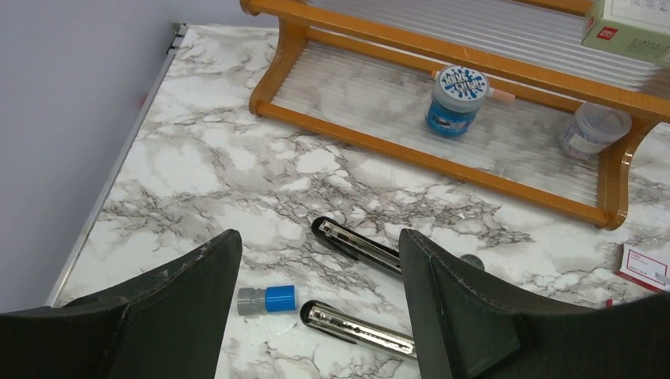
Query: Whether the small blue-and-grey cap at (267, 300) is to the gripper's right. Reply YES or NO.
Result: NO
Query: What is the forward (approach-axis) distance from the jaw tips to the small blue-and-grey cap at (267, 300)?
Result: Approx. 6.5 cm
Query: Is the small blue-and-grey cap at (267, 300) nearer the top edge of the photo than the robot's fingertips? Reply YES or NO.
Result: NO
